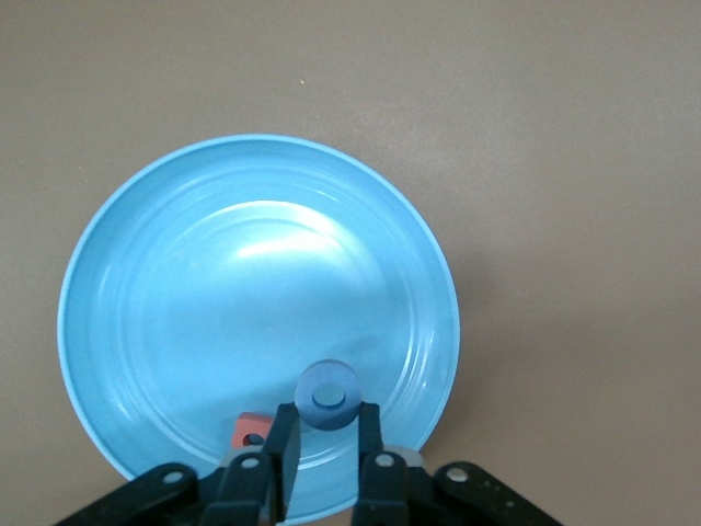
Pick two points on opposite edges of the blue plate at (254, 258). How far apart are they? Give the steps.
Real size: about 19.0 cm
Opposite edges: (58, 325), (449, 277)
Apparent size = sqrt((449 - 58)^2 + (325 - 277)^2) = 394 px
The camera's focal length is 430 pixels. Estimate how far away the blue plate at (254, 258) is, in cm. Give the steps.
Distance from the camera = focal length * real size / apparent size = 430 * 19.0 / 394 = 20.7 cm
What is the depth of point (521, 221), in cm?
23.5
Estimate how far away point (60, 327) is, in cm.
20.0
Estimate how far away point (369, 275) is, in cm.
22.9
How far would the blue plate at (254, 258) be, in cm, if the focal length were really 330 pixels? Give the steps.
Distance from the camera = focal length * real size / apparent size = 330 * 19.0 / 394 = 15.9 cm
